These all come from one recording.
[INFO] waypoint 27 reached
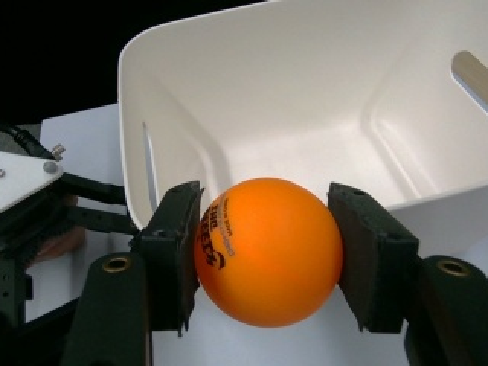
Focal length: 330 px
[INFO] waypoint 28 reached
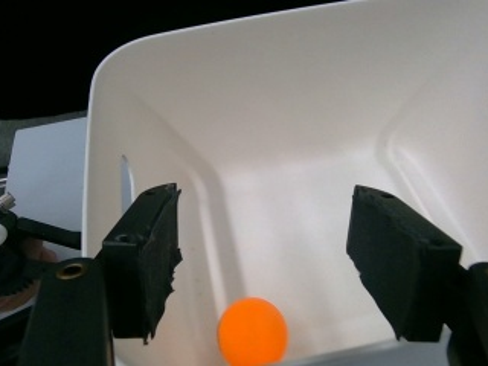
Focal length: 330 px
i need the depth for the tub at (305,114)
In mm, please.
278 mm
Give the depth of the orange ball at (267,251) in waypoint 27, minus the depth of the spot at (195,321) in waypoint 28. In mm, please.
-166 mm
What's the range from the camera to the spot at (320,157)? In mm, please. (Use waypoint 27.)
342 mm
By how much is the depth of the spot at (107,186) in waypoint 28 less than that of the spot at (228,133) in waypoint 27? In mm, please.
182 mm
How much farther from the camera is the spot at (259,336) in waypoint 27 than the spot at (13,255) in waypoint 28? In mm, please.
85 mm
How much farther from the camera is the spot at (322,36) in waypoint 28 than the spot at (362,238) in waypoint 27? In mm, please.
147 mm
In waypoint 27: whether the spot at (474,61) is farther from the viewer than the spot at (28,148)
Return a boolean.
True
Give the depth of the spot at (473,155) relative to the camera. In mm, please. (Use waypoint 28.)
257 mm
